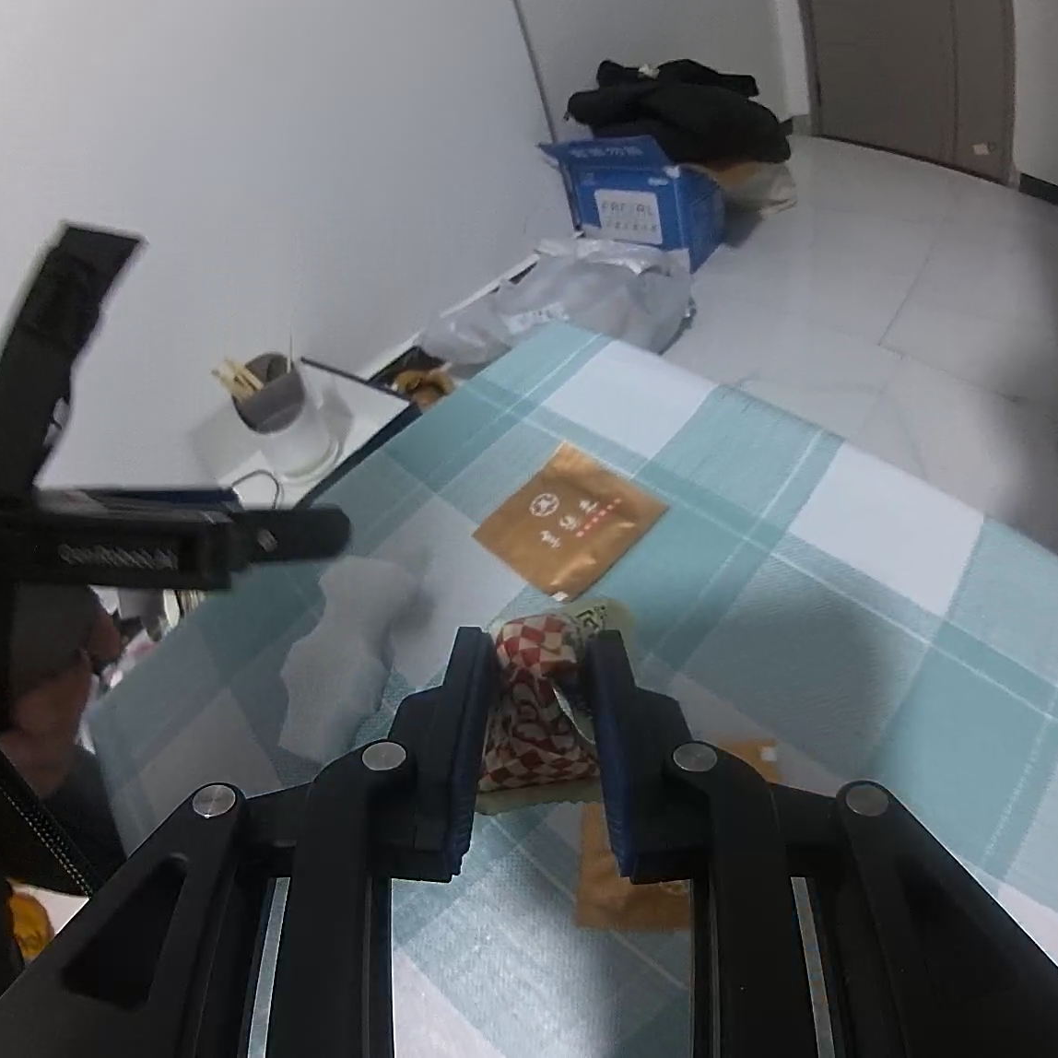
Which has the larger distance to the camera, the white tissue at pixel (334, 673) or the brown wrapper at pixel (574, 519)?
The brown wrapper
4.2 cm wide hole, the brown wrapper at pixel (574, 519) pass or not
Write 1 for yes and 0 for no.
0
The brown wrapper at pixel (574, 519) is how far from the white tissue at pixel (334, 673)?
11.7 cm
